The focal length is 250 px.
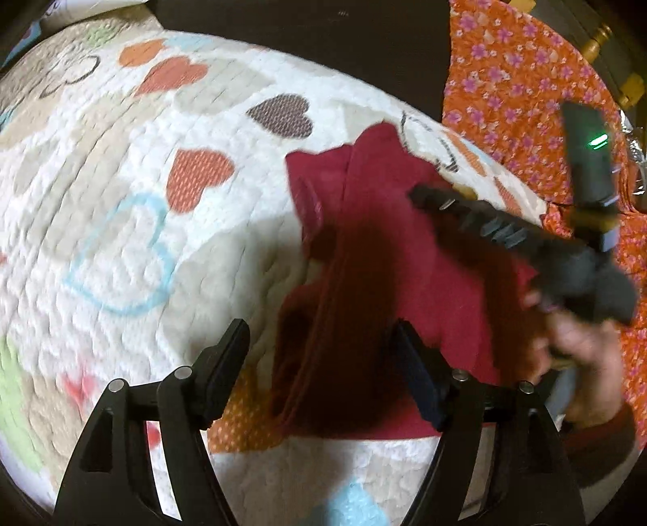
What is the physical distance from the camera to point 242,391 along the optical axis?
12.6 centimetres

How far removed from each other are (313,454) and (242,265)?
128mm

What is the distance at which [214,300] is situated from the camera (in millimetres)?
143

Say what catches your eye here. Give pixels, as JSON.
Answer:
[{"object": "maroon shirt", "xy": [364, 283]}]

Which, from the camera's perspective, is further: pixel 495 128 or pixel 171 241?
pixel 495 128

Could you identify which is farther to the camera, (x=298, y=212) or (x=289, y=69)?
(x=289, y=69)

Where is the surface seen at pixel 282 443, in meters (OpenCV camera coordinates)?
(-0.022, 0.105, 0.117)

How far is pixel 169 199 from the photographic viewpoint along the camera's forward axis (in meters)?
0.156

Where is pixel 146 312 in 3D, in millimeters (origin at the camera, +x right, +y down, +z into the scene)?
(-109, 30, 126)

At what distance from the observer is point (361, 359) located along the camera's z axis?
0.122 m

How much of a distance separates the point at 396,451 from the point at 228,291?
0.518ft

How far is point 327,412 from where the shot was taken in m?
0.110

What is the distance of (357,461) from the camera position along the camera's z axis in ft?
0.401

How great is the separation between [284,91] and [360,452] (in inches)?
13.72

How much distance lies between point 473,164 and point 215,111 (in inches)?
15.06

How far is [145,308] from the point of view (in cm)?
12.7

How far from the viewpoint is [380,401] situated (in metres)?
0.118

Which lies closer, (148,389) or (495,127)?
(148,389)
